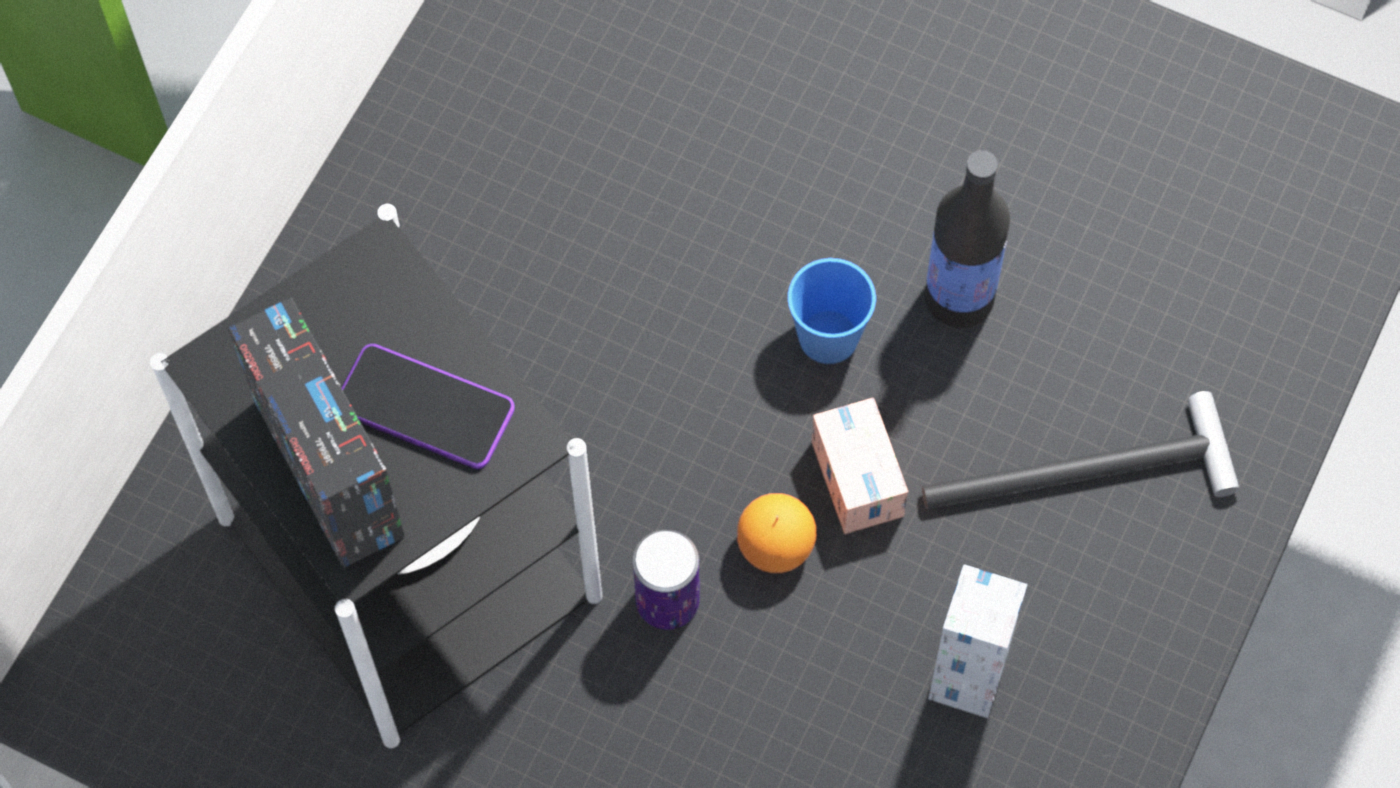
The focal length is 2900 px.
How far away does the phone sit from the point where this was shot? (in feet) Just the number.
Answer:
8.7
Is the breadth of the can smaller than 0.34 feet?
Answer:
yes
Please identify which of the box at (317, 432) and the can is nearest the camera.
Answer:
box
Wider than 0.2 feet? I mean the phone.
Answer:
yes
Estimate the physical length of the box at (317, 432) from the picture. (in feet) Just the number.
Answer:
0.8
